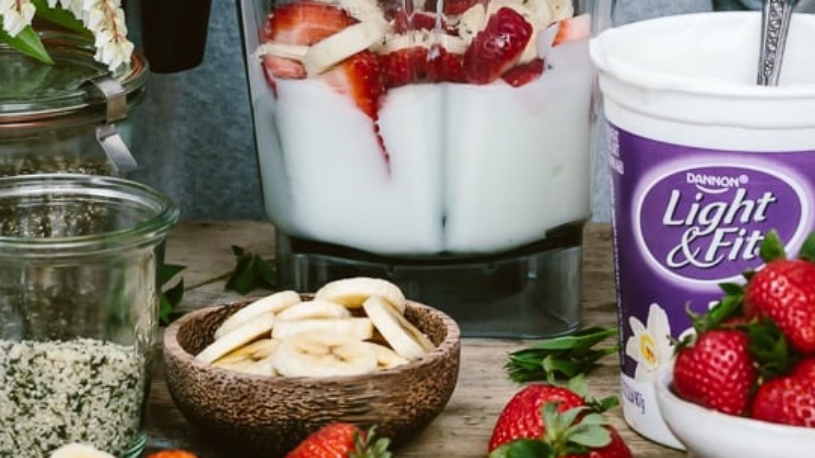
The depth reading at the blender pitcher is 37.6in.
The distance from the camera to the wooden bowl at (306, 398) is 33.2in.
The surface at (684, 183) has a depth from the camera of 33.5in.
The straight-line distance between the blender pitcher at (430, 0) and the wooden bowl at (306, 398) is 7.0in.
